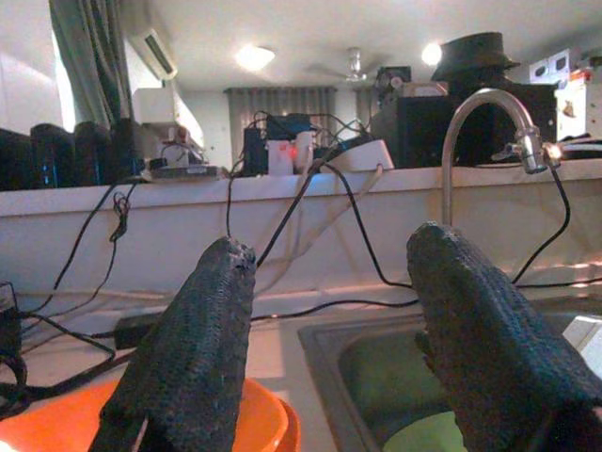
The direct distance between the surface at (224, 220) and the surface at (218, 266) works out to 51.9 cm.
Along the camera's viewing axis, the surface at (110, 294) is 58.2 cm out.
The surface at (224, 220) sits 59.3 cm from the camera.
The z-distance from the camera to the surface at (437, 101) is 73.4 cm.
In the real scene, the surface at (110, 294) and the surface at (395, 336) are separated by 44.5 cm, point to point.
